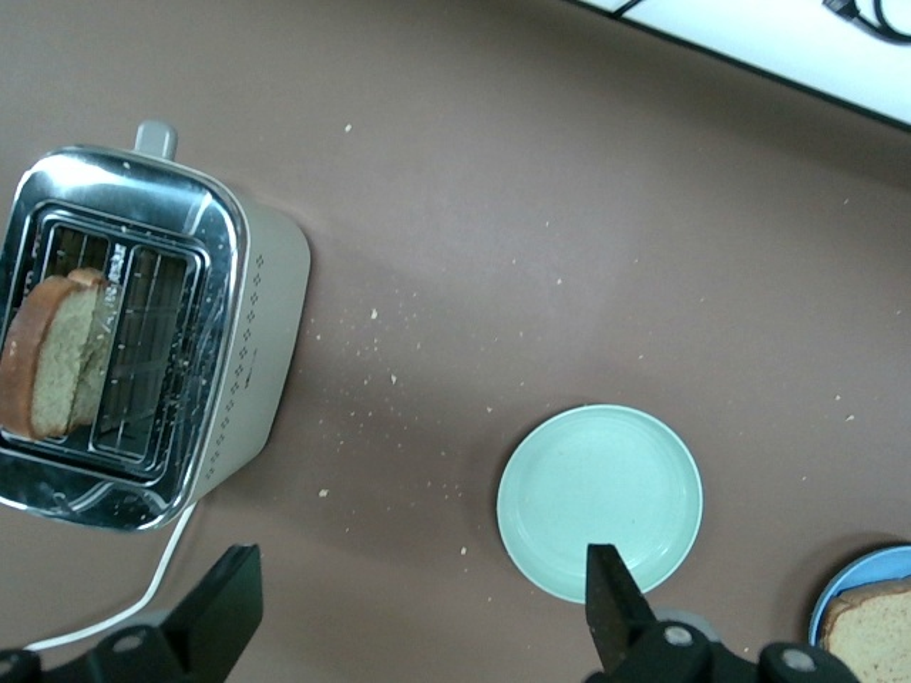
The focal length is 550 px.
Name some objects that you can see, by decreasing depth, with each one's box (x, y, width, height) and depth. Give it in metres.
- blue plate: [809, 545, 102, 101], 0.553 m
- light green plate: [497, 406, 206, 196], 0.544 m
- bread slice: [820, 576, 91, 107], 0.543 m
- silver toaster: [0, 121, 310, 410], 0.351 m
- bread slice: [0, 269, 104, 171], 0.313 m

